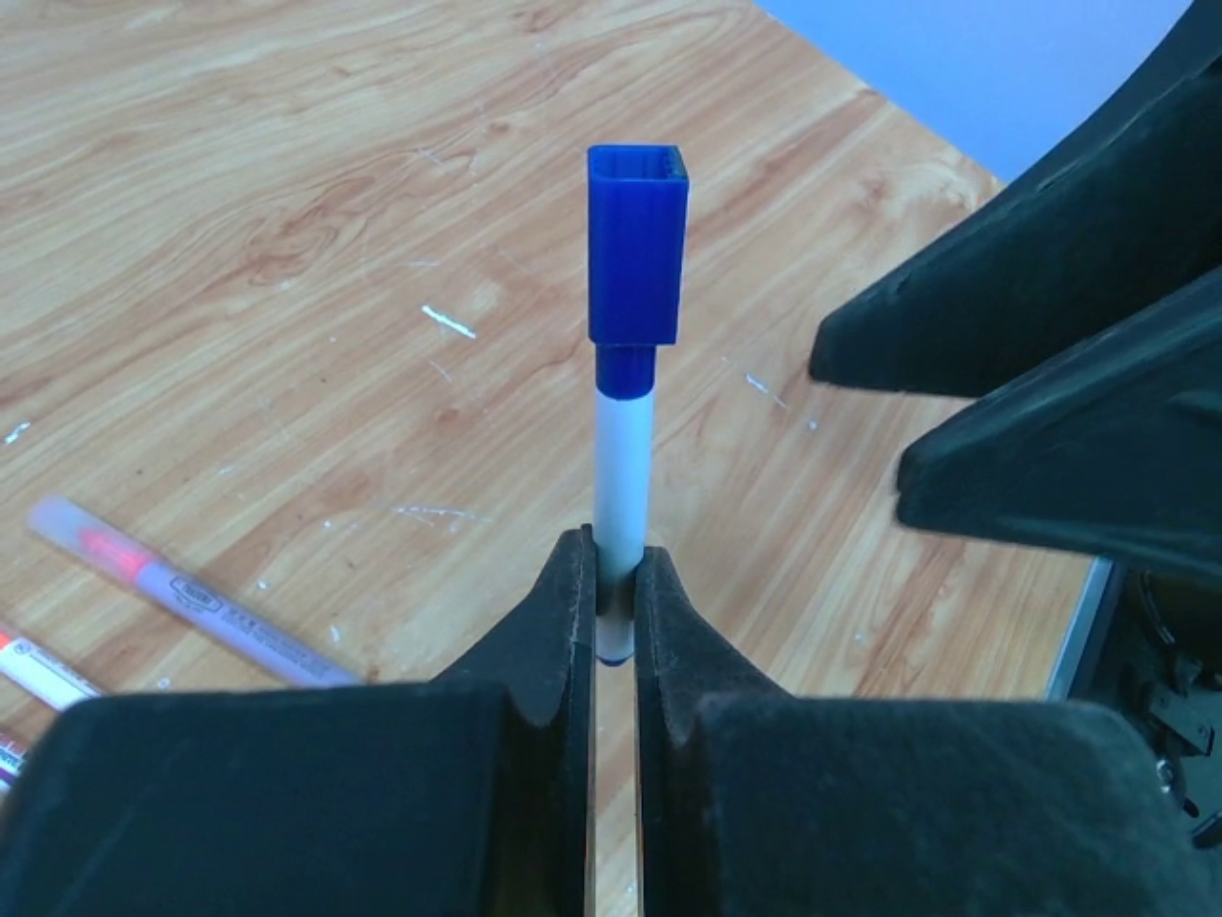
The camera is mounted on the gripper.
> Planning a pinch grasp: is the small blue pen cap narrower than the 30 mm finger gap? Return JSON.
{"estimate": true}
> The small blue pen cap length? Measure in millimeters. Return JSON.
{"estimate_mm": 33}
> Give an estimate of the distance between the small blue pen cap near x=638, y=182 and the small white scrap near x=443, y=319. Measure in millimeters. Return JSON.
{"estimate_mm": 249}
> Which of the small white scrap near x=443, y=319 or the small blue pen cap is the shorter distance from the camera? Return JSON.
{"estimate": "small blue pen cap"}
